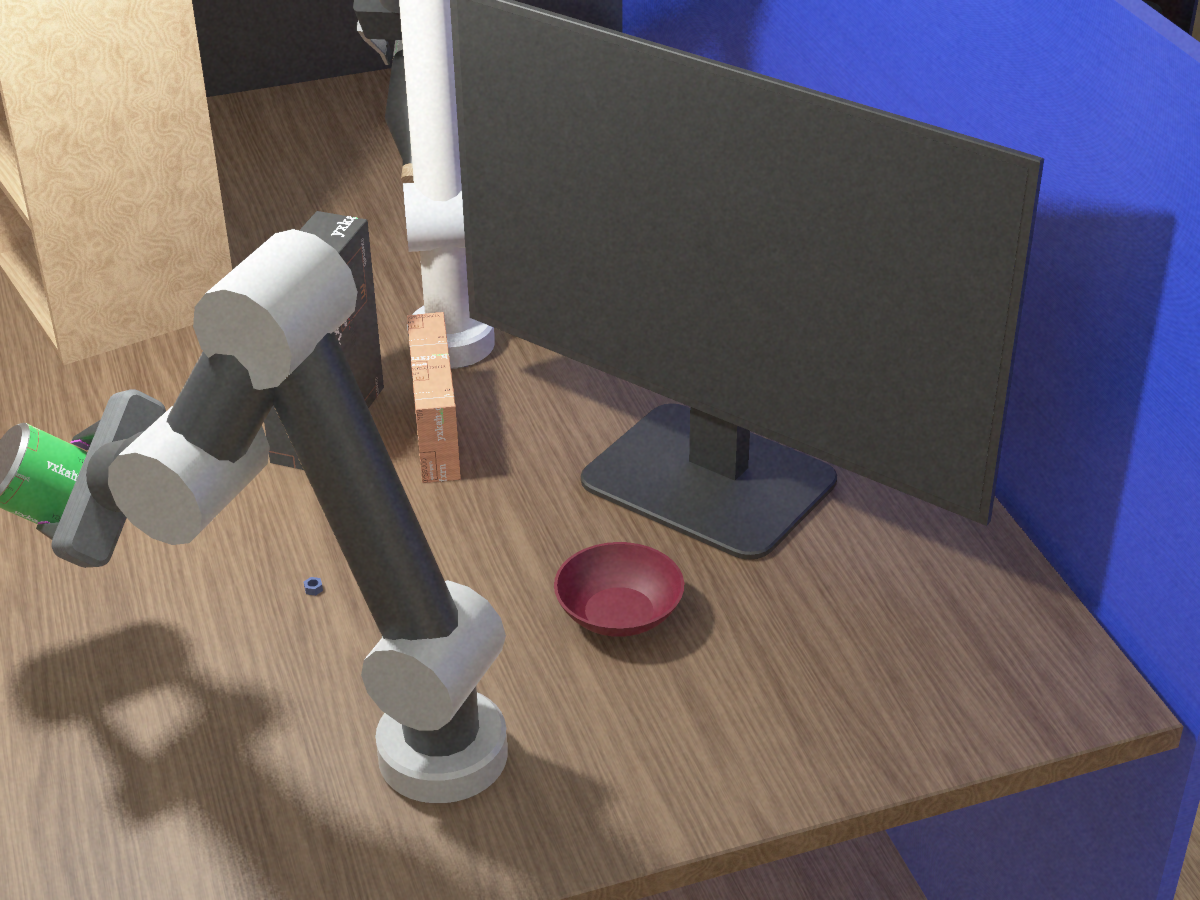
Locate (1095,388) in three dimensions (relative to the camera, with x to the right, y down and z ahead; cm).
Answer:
(43.8, -5.4, 167.3)

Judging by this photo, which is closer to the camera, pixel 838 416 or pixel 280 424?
pixel 838 416

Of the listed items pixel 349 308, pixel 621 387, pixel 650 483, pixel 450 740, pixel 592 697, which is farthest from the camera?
pixel 621 387

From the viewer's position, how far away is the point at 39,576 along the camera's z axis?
5.906 feet

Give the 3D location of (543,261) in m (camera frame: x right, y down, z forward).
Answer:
(-0.056, -0.187, 1.879)

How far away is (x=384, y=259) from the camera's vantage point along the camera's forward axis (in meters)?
2.251

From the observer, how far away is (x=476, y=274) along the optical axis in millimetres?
1949

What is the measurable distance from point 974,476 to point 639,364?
1.195 feet

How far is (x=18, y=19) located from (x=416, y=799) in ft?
2.863

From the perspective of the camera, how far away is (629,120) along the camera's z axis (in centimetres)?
171.7

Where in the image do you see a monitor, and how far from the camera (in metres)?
(742, 270), 1.728 metres

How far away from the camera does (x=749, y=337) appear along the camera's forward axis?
5.791ft

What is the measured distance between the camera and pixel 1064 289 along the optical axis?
1.689 m

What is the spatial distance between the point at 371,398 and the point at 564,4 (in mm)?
912

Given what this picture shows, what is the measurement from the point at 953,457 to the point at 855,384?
11.0cm

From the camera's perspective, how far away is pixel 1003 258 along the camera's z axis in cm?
155.1

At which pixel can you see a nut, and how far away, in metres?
(314,583), 1.783 metres

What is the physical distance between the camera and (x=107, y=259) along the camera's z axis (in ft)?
6.700

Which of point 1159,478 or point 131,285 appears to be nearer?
point 1159,478
